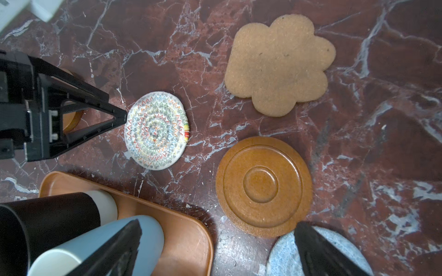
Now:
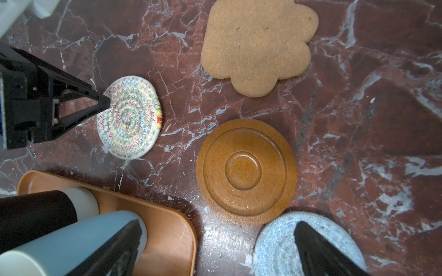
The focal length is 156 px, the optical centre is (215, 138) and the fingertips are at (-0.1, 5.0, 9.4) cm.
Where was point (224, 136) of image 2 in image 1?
[244, 151]
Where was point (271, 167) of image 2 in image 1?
[287, 183]
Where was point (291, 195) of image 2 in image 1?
[306, 211]
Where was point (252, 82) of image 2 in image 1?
[272, 103]
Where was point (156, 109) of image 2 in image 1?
[184, 124]
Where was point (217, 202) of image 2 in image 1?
[234, 213]
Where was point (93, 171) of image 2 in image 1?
[114, 175]
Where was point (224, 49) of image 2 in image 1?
[246, 71]
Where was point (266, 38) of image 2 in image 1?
[287, 64]
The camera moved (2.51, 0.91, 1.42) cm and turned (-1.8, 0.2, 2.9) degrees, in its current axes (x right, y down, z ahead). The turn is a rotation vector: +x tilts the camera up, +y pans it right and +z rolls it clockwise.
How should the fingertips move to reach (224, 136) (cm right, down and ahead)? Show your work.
Same point in image 1: (244, 151)
Lens distortion: small
Without the rotation = (244, 151) rotated by (1.8, -0.2, -2.9) degrees = (244, 145)
Shift in x = 244 - 224 = 20 px
Pixels from centre = 244 - 215 = 29 px
Depth = (focal length × move right - pixels from centre × move ahead) / shift = (156 × 2.51 - 29 × 1.42) / 20 = (391.56 - 41.18) / 20 = 350.38 / 20 = 17.5 cm
Right of the camera = (x - centre x) × depth / focal length = (224 - 215) × 17.5 / 156 = 1.0 cm
Down from the camera = (y - centre y) × depth / focal length = (136 - 138) × 17.5 / 156 = -0.2 cm
Offset = (right, down, depth) - fingertips = (1.0, -0.2, 17.5) - (-0.1, 5.0, 9.4) = (1.1, -5.2, 8.1) cm
Between the fingers? no
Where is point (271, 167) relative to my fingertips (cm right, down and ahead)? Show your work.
Same point in image 1: (287, 183)
Lens distortion: small
Without the rotation = (287, 183) rotated by (1.8, -0.2, -2.9) degrees = (288, 174)
Shift in x = 288 - 271 = 17 px
Pixels from centre = 288 - 215 = 73 px
Depth = (focal length × move right - pixels from centre × move ahead) / shift = (156 × 2.51 - 73 × 1.42) / 17 = (391.56 - 103.66) / 17 = 287.9 / 17 = 16.9 cm
Right of the camera ≈ 6.1 cm
Down from the camera ≈ 2.9 cm
Offset = (right, down, depth) - fingertips = (6.1, 2.9, 16.9) - (-0.1, 5.0, 9.4) = (6.2, -2.1, 7.5) cm
Between the fingers? no
